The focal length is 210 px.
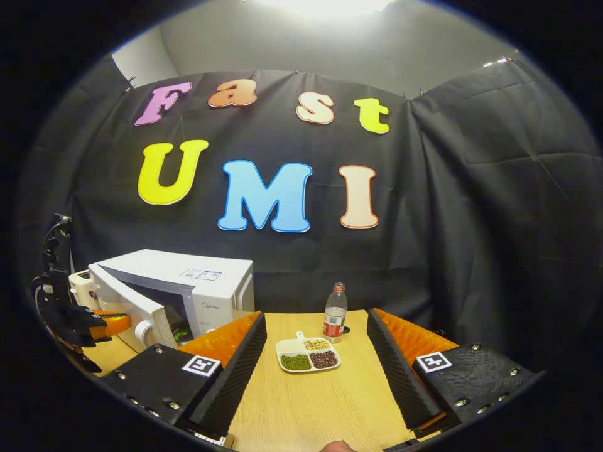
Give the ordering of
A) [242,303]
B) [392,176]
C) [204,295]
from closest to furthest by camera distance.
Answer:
[204,295] < [242,303] < [392,176]

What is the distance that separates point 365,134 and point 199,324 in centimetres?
99.9

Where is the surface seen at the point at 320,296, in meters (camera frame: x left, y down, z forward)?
(-0.072, 0.312, 0.739)

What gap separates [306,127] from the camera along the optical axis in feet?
2.523

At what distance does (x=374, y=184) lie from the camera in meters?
0.807

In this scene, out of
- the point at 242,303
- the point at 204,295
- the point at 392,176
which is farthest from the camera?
the point at 392,176

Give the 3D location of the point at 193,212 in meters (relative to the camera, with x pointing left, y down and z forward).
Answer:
(0.408, -0.059, 0.680)

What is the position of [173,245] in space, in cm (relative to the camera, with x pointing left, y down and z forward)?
(49.6, 8.3, 66.0)

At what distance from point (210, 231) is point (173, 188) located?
257 mm

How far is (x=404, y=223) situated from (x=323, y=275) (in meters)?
0.436

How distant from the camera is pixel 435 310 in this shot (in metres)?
0.701

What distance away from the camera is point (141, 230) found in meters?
0.632

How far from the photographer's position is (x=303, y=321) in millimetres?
616

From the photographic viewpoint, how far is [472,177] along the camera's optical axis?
0.564 m

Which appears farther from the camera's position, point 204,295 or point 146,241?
point 146,241

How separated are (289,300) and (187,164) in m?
0.725

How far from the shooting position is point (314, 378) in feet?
1.076

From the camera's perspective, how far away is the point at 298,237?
743 mm

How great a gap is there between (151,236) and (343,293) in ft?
2.438

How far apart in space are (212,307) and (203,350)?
27.8cm

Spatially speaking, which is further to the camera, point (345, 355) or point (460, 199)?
point (460, 199)

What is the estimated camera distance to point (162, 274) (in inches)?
14.55

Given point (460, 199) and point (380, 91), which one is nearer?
point (460, 199)
